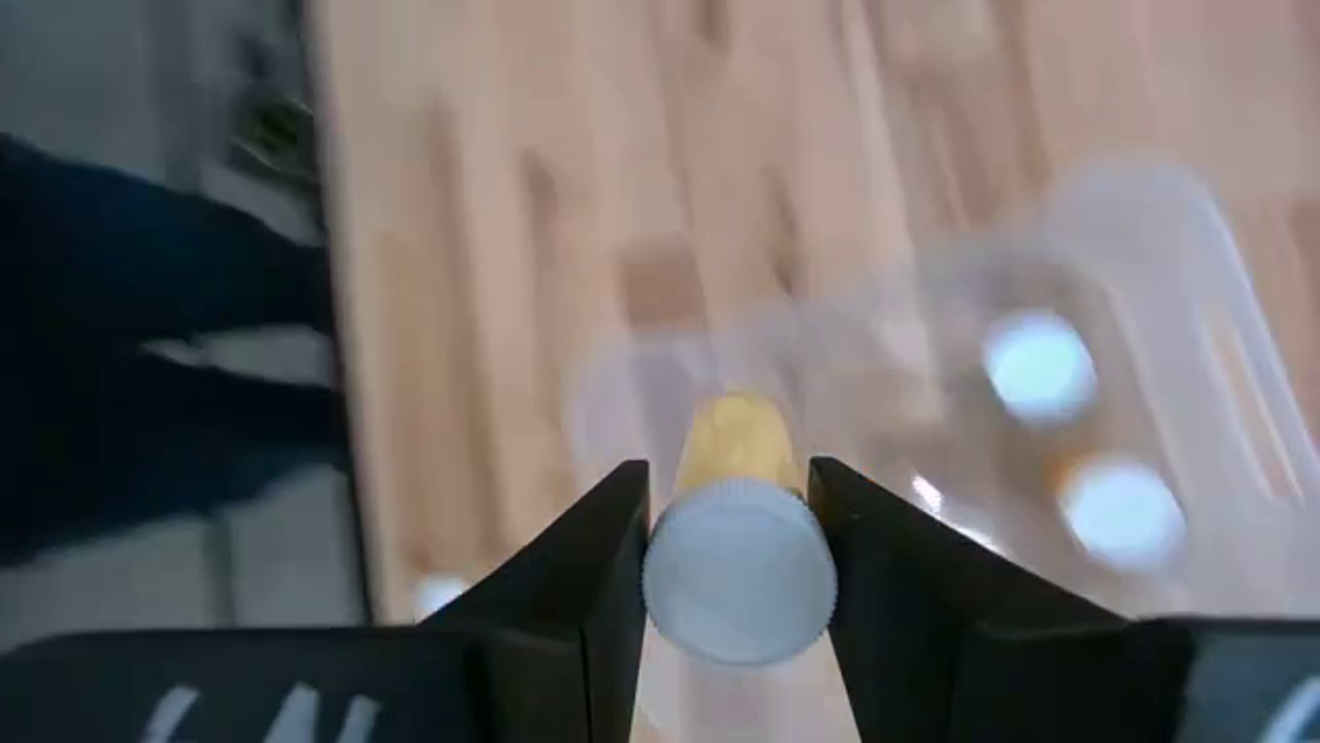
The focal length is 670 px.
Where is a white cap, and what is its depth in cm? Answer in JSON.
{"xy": [739, 585], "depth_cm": 8.5}
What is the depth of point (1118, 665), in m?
0.040
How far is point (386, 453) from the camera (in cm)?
37.7
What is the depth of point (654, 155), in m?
0.314
